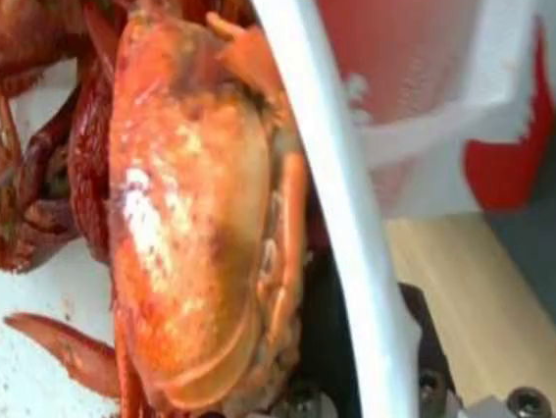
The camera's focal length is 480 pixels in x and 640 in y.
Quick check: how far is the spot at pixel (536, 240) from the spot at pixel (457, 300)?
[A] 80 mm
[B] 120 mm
B
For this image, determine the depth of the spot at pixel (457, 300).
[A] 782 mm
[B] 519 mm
B
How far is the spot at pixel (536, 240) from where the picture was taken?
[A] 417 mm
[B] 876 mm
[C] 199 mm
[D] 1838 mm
A
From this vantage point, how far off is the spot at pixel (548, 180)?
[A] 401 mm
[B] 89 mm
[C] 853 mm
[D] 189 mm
A
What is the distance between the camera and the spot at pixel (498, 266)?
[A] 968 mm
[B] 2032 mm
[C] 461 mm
C
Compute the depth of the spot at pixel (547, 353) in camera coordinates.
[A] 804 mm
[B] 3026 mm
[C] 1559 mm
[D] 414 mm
D
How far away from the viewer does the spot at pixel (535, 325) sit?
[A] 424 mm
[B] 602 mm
A
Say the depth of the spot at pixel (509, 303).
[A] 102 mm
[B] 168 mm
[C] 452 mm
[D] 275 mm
C
